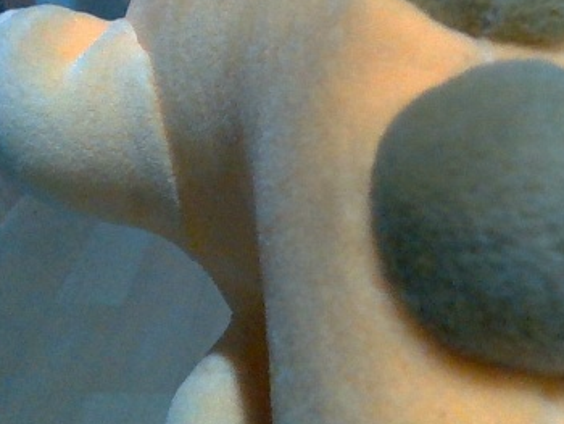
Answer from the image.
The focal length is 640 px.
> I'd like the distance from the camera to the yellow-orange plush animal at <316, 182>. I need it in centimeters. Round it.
6 centimetres
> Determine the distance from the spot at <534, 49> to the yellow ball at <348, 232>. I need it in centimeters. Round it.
I can't tell, because I don't see any yellow ball.
